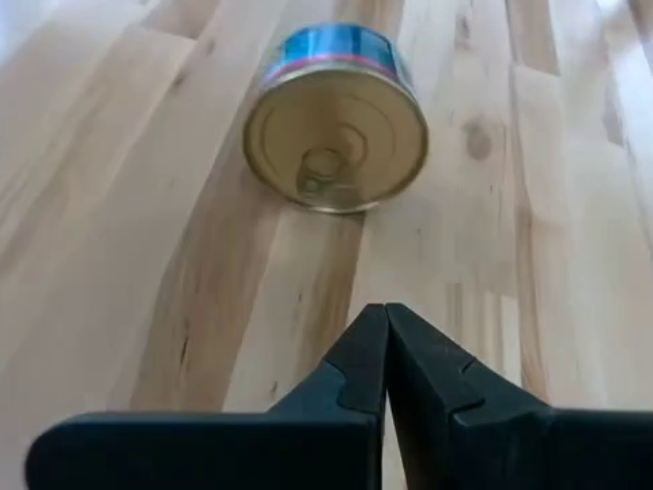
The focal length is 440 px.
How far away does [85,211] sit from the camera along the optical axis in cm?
22.2

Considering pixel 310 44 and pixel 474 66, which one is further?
pixel 474 66

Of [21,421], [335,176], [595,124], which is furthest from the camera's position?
[595,124]

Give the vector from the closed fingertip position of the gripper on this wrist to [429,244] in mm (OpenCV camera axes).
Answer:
(41, -20, 131)

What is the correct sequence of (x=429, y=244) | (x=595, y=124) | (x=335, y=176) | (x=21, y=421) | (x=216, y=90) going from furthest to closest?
(x=595, y=124) → (x=216, y=90) → (x=429, y=244) → (x=335, y=176) → (x=21, y=421)

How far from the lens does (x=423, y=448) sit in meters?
0.070

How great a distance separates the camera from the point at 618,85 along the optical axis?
0.346 metres

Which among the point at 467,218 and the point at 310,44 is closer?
the point at 310,44

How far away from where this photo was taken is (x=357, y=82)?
18.1 centimetres

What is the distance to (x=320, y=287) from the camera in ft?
0.714

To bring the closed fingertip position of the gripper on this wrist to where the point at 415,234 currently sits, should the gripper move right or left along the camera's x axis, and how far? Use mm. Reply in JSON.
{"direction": "right", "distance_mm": 34}

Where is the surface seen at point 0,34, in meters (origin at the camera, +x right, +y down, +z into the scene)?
(-0.197, -0.127, 0.275)

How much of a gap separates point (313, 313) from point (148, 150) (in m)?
0.129

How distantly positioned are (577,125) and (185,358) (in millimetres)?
304

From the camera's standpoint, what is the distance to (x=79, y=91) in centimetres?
26.1

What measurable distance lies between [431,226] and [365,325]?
0.548ft

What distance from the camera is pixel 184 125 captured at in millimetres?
259

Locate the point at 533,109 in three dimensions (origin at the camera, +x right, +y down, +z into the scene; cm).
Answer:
(15.2, -9.9, 31.4)

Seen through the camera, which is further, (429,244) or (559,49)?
(559,49)

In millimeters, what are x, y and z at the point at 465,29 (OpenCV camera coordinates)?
(114, -176, 354)

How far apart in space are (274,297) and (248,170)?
0.078m

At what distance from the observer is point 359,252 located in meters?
0.231

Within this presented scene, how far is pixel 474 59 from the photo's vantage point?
0.335m

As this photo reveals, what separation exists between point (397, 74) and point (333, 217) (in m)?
0.082

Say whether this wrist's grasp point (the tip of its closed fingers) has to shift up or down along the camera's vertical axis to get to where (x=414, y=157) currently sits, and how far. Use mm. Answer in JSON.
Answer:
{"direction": "up", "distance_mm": 62}

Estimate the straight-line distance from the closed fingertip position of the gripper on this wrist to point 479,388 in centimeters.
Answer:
4.6

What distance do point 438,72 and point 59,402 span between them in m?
0.301
